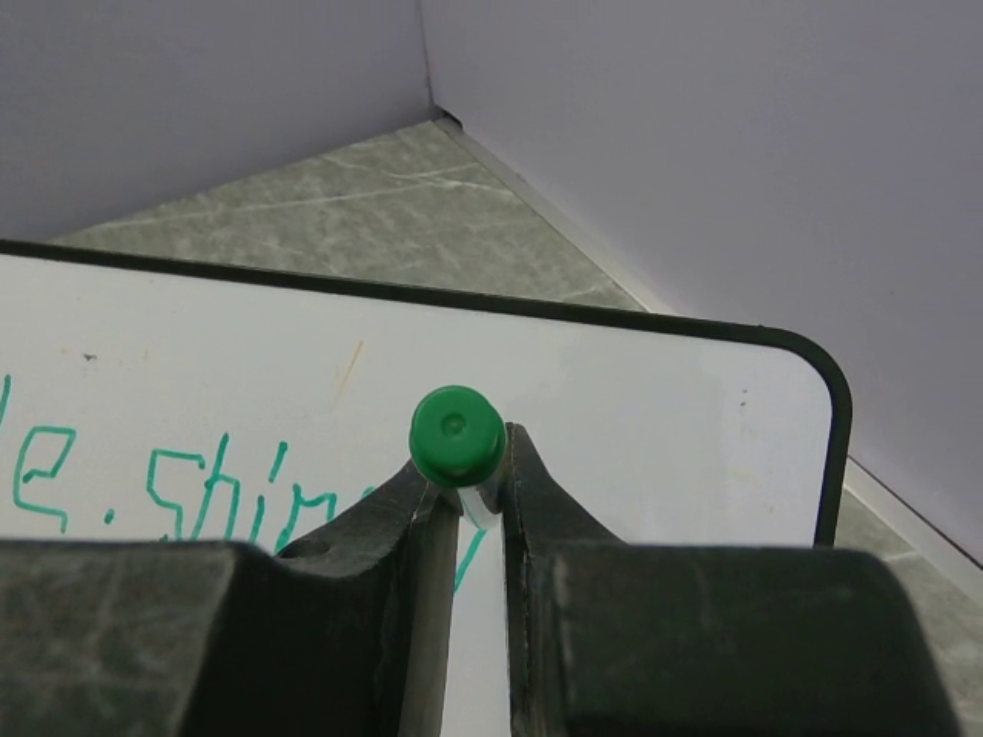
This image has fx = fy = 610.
### What distance is there between the board near x=186, y=399 and the green cap near x=455, y=429?
Roughly 0.168 m.

### With the gripper opened to 0.034 m, will the green cap fit between the fingers?
Yes.

